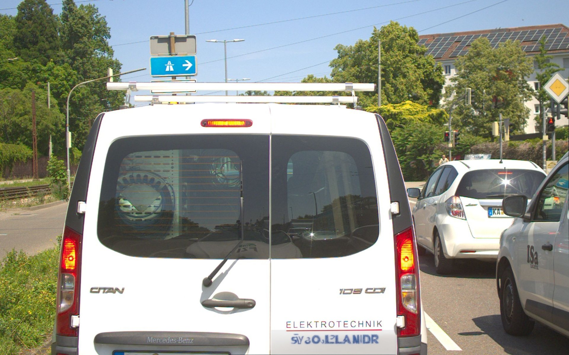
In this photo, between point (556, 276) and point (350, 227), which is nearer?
point (350, 227)

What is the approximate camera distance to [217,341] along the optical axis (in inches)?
174

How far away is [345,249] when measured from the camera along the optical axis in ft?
15.6

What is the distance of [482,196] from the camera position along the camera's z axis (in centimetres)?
1327

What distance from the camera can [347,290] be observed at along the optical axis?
176 inches

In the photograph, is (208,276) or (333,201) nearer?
(208,276)

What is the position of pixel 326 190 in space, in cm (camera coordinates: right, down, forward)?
(22, 8, 505)

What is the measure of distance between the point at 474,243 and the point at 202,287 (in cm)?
880

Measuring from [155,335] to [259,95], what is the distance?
1174 millimetres

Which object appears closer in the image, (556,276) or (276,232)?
(276,232)

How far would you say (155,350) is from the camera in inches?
172

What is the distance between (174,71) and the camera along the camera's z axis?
26292 mm

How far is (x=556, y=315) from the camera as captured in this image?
293 inches

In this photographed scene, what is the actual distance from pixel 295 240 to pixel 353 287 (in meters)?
0.33

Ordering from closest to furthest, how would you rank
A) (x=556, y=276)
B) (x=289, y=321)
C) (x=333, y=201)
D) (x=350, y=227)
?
1. (x=289, y=321)
2. (x=350, y=227)
3. (x=333, y=201)
4. (x=556, y=276)

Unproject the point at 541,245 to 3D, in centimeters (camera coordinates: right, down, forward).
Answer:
(201, 56, 789)

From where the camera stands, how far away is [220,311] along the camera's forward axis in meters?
4.47

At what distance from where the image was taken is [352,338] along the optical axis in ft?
14.5

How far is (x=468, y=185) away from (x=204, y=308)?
906 centimetres

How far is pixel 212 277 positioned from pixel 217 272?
0.07 meters

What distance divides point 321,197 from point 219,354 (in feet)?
3.89

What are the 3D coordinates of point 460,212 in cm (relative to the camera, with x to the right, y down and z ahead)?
(227, 49, 1295)

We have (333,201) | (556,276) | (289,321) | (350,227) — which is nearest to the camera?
(289,321)
